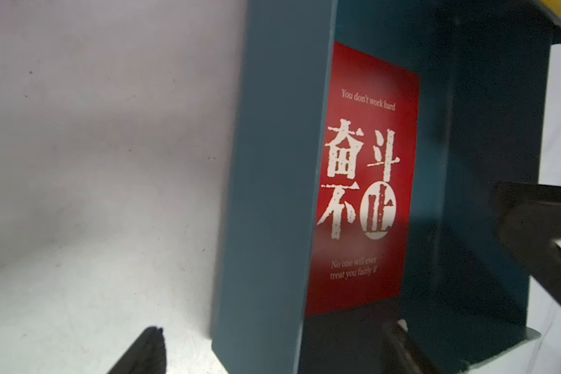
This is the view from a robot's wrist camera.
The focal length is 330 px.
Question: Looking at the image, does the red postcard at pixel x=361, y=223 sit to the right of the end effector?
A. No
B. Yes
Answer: B

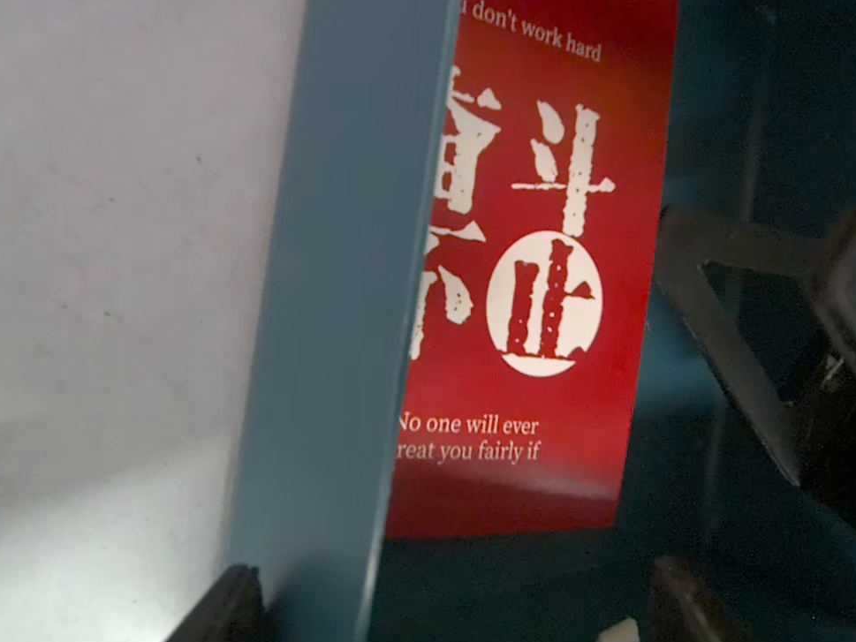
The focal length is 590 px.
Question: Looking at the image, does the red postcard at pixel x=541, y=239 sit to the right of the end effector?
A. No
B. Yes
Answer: B

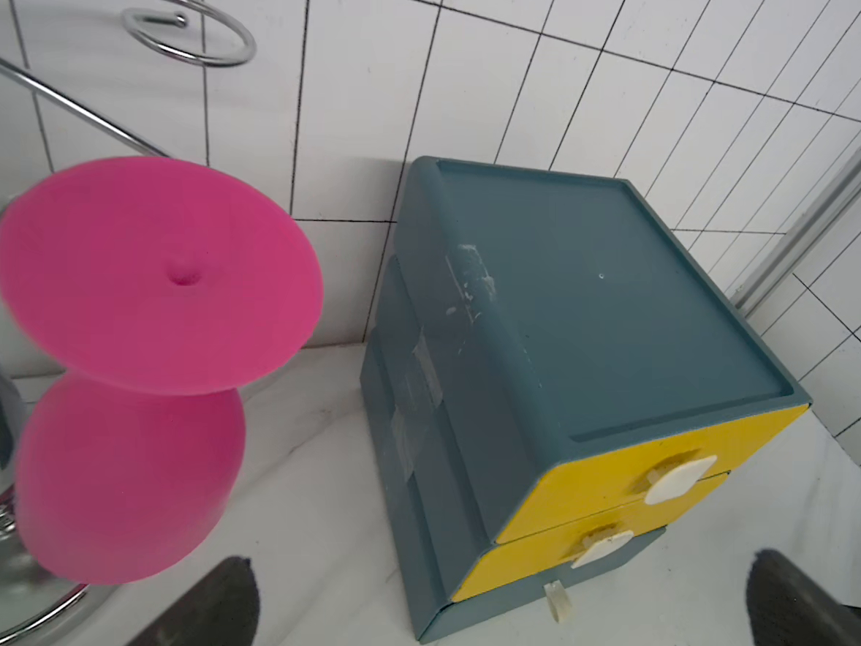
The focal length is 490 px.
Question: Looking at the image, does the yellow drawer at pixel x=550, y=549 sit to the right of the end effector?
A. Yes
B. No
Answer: A

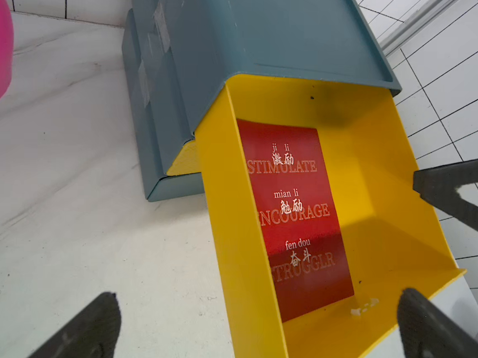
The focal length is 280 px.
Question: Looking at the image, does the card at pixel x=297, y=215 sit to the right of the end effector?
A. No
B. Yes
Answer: B

